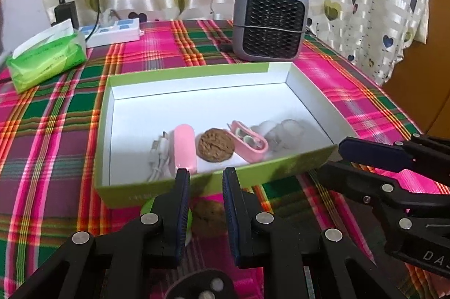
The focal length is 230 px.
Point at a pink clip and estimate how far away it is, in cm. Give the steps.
Pixel: (253, 155)
Edges: (228, 131), (264, 155)
Size in the image = sqrt((264 - 228)**2 + (155 - 131)**2) = 43 px
True size ~ 3.9 cm
Distance = focal length * true size / size in the image = 230 * 3.9 / 43 = 20.9 cm
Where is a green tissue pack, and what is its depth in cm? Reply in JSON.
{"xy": [57, 49], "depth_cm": 29.0}
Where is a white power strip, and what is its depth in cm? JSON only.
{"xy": [126, 30], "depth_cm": 38.7}
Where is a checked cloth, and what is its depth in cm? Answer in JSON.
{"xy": [45, 147], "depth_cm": 19.9}
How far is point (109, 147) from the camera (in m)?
0.199
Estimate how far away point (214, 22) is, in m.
0.509
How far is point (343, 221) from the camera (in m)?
0.157
